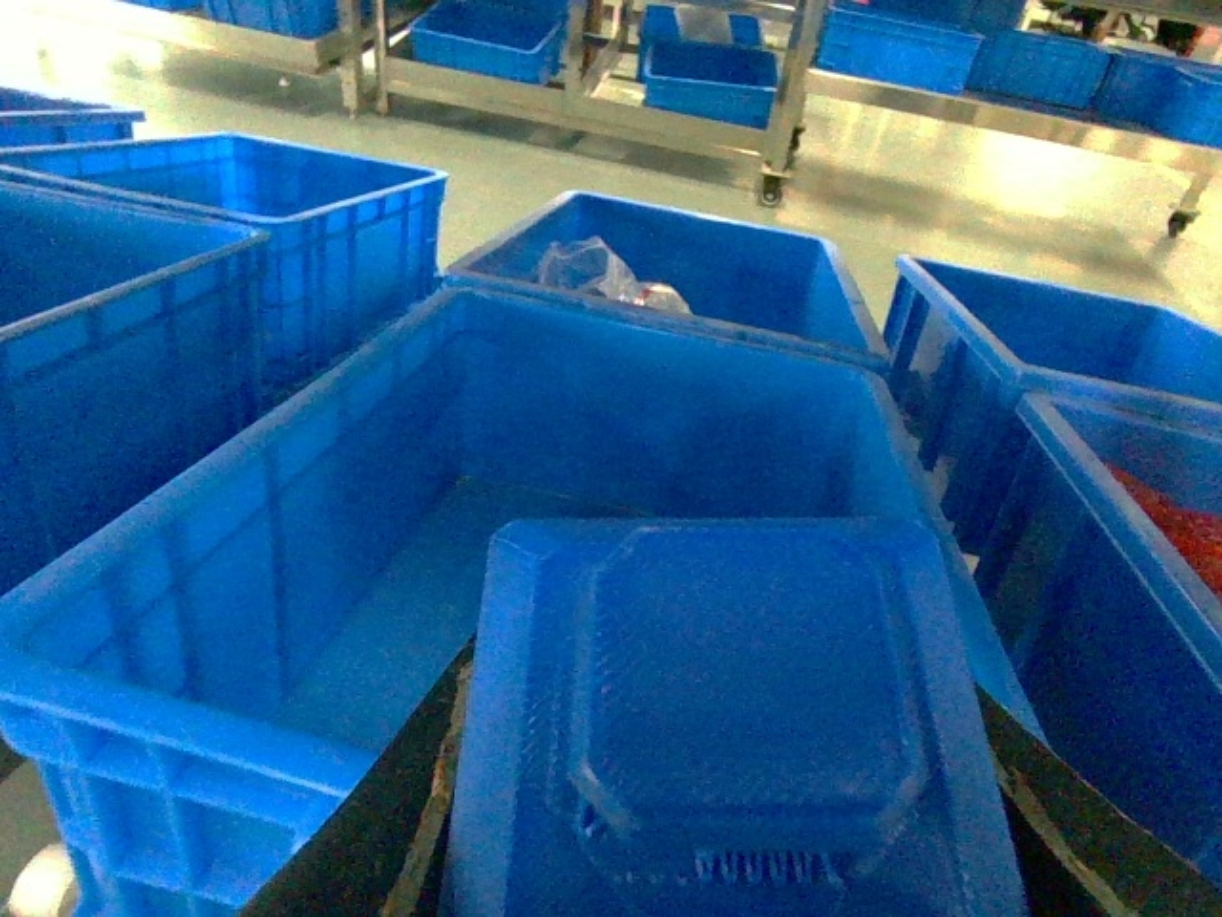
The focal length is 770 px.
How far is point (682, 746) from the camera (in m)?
0.064
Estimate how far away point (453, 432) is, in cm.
59.0
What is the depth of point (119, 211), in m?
0.627
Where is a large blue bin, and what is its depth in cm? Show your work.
Pixel: (722, 715)
Endpoints: (466, 718), (980, 718)
Span in the image = 980 - 466 = 514 px
Physical span: about 4.5 cm
Distance from the camera = focal length * physical span / span in the image = 770 * 4.5 / 514 = 6.7 cm
